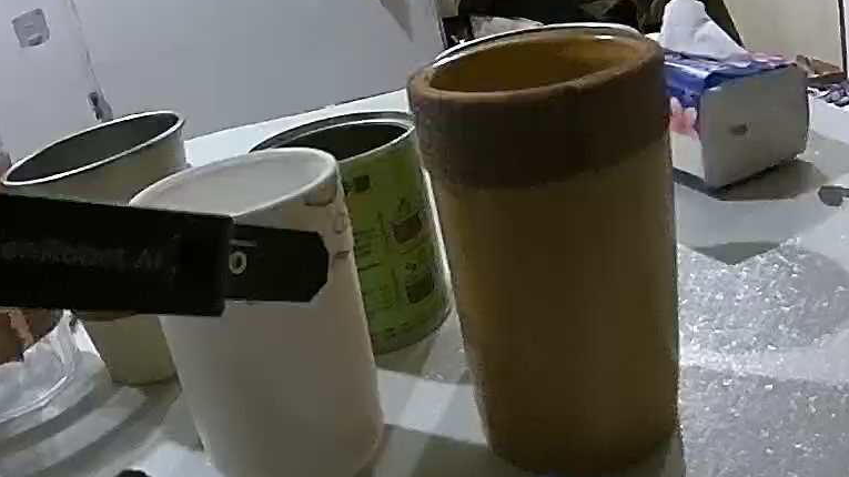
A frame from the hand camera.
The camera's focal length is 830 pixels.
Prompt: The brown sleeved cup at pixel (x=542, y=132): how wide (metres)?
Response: Approx. 0.063 metres

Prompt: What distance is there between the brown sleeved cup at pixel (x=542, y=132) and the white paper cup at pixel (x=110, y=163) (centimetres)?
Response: Approx. 17.5 centimetres

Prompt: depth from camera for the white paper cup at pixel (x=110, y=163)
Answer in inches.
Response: Approx. 11.9 inches

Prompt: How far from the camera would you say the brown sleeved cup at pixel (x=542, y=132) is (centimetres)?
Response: Approx. 19.3 centimetres

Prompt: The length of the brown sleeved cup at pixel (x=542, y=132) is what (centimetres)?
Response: Approx. 13.6 centimetres

